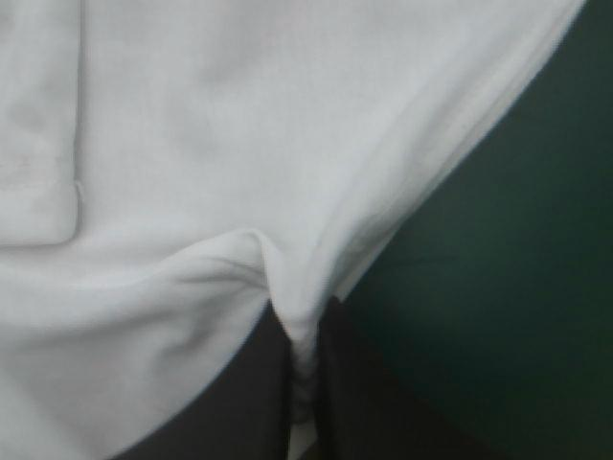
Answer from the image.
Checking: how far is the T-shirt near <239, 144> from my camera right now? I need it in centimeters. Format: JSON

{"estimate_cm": 11}

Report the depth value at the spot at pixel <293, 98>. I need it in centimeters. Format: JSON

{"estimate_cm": 11}

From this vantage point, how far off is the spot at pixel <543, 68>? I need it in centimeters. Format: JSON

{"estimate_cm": 11}

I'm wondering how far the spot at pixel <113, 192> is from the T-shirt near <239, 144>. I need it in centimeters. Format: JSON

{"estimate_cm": 3}

